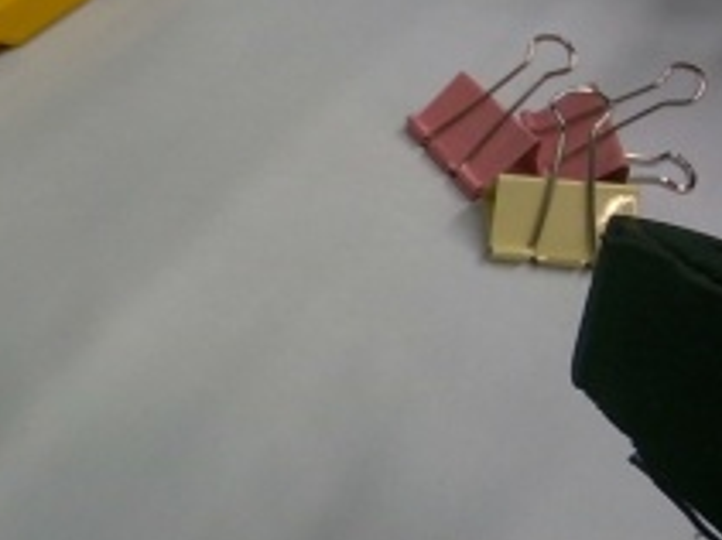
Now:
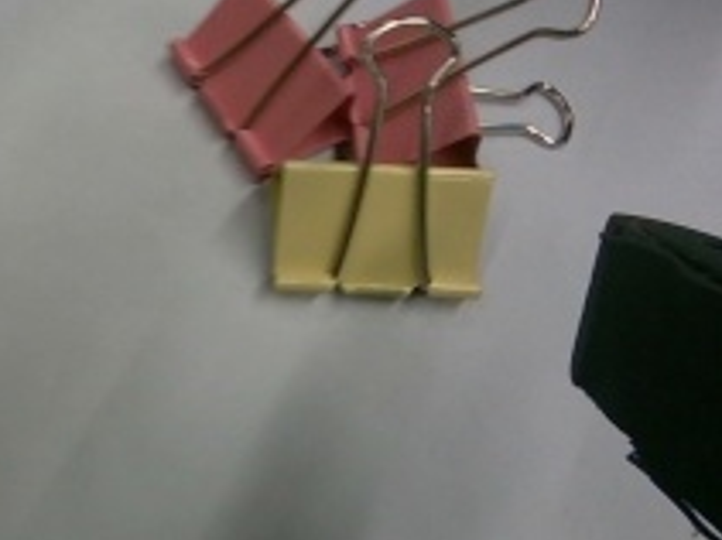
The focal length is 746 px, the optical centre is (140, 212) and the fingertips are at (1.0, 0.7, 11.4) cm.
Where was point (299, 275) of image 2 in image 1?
[508, 247]
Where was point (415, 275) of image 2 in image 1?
[587, 251]
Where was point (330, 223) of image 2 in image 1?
[528, 214]
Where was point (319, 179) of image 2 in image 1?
[520, 186]
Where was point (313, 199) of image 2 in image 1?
[516, 198]
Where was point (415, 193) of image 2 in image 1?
[586, 197]
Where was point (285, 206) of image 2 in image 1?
[497, 202]
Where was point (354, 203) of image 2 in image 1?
[544, 201]
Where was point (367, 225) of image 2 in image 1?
[554, 217]
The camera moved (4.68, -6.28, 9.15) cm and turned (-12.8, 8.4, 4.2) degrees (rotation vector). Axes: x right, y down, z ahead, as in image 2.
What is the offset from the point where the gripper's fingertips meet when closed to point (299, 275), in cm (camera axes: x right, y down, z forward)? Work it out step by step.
Same point in image 1: (508, 247)
Lens distortion: small
Corrected for the turn = (508, 247) rotated by (12.8, -8.4, -4.2) degrees = (381, 59)
Shift in y = 59 - 275 = -216 px
Pixels from centre = 59 - 212 = -153 px
Depth = (focal length * move down - pixels from centre * move ahead) / shift = (746 * (-6.28) - (-153) * 9.15) / (-216) = (-4684.88 - (-1399.95)) / (-216) = -3284.93 / (-216) = 15.2 cm
Right of the camera = (x - centre x) * depth / focal length = (299 - 140) * 15.2 / 746 = 3.2 cm
Down from the camera = (y - centre y) * depth / focal length = (275 - 212) * 15.2 / 746 = 1.3 cm
Offset = (right, down, depth) - fingertips = (3.2, 1.3, 15.2) - (1.0, 0.7, 11.4) = (2.2, 0.6, 3.8) cm
Between the fingers? no
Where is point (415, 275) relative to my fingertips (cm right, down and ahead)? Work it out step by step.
Same point in image 1: (587, 251)
Lens distortion: small
Corrected for the turn = (587, 251) rotated by (12.8, -8.4, -4.2) degrees = (451, 59)
Shift in y = 59 - 275 = -216 px
Pixels from centre = 59 - 212 = -153 px
Depth = (focal length * move down - pixels from centre * move ahead) / shift = (746 * (-6.28) - (-153) * 9.15) / (-216) = (-4684.88 - (-1399.95)) / (-216) = -3284.93 / (-216) = 15.2 cm
Right of the camera = (x - centre x) * depth / focal length = (415 - 140) * 15.2 / 746 = 5.6 cm
Down from the camera = (y - centre y) * depth / focal length = (275 - 212) * 15.2 / 746 = 1.3 cm
Offset = (right, down, depth) - fingertips = (5.6, 1.3, 15.2) - (1.0, 0.7, 11.4) = (4.6, 0.6, 3.8) cm
Between the fingers? no
